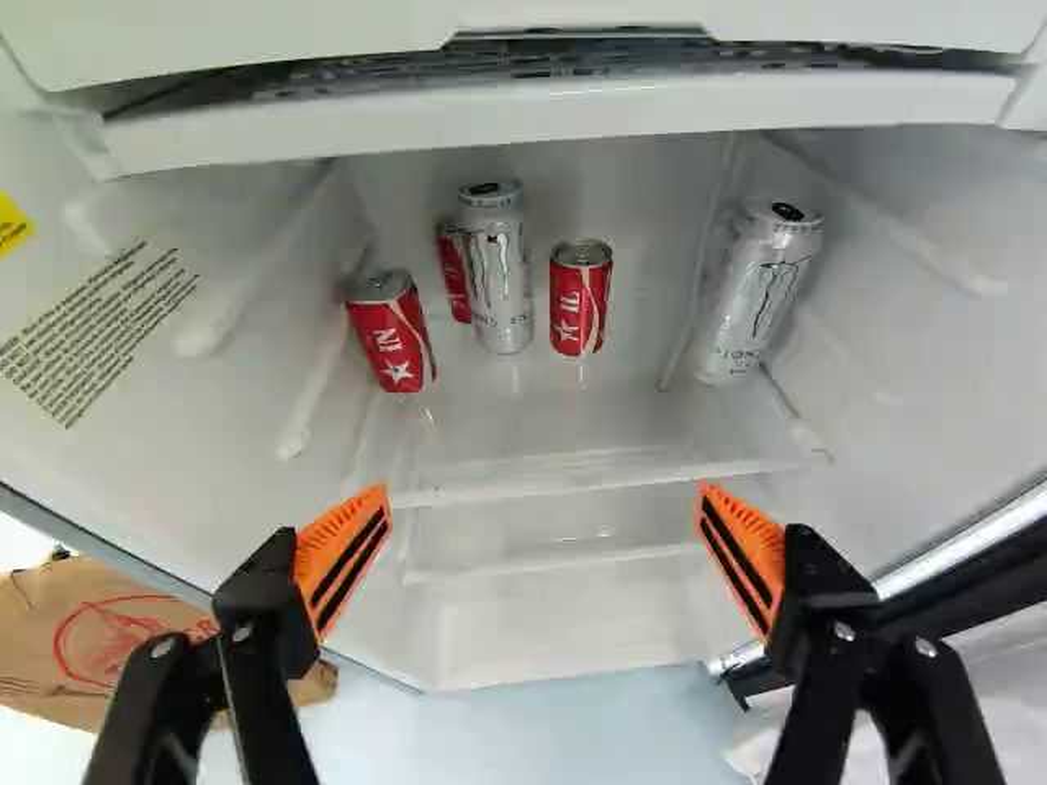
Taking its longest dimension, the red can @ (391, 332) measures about 10.9cm.
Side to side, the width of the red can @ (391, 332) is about 5.6cm.
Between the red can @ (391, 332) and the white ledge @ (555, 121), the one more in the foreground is the white ledge.
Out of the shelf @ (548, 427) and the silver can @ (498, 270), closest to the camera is the silver can.
